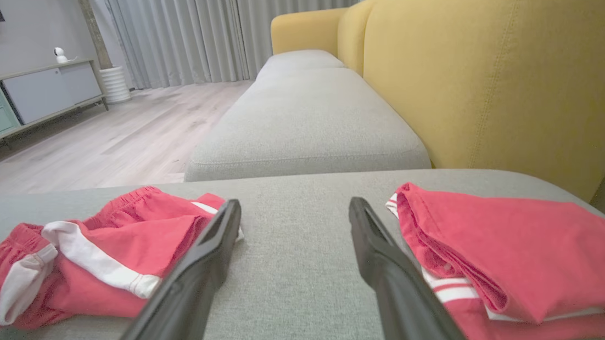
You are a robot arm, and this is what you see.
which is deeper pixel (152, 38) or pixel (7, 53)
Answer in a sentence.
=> Comparing pixel (7, 53) and pixel (152, 38), the more distant object is pixel (152, 38).
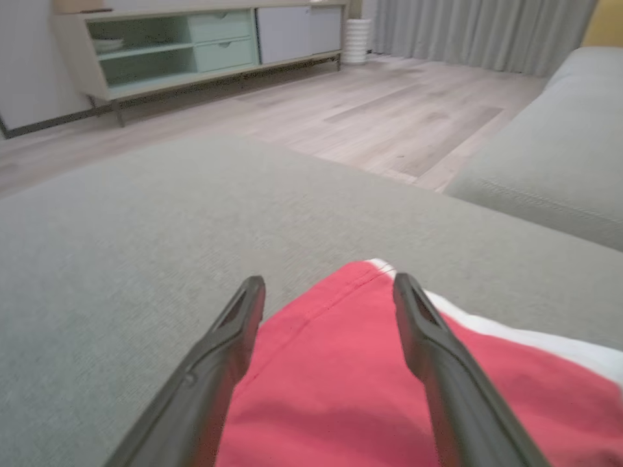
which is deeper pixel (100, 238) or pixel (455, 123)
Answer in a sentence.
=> Comparing pixel (455, 123) and pixel (100, 238), the more distant object is pixel (455, 123).
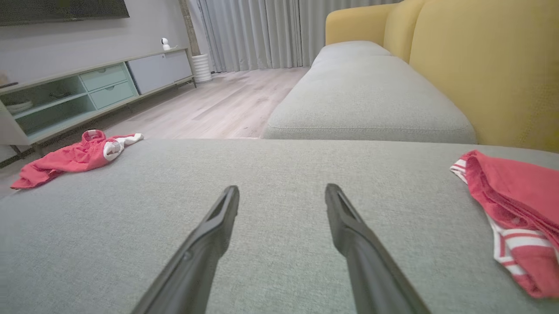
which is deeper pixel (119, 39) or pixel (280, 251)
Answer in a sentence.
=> Comparing pixel (280, 251) and pixel (119, 39), the more distant object is pixel (119, 39).
